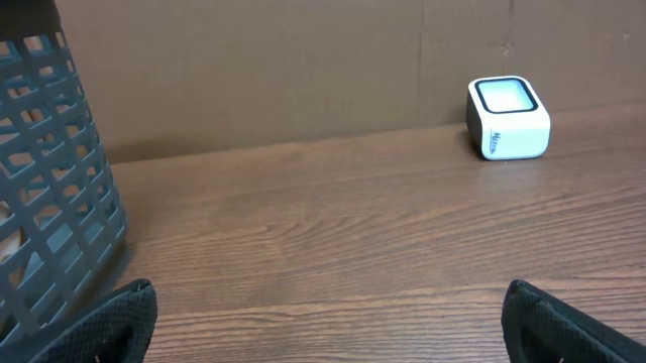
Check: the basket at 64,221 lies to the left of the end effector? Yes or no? Yes.
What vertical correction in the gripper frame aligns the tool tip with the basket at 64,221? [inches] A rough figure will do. Down by 3 in.
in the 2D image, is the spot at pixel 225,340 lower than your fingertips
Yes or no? Yes.
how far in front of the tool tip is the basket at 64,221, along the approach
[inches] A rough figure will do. Approximately 7 in.
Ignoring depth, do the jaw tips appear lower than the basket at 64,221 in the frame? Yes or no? Yes.
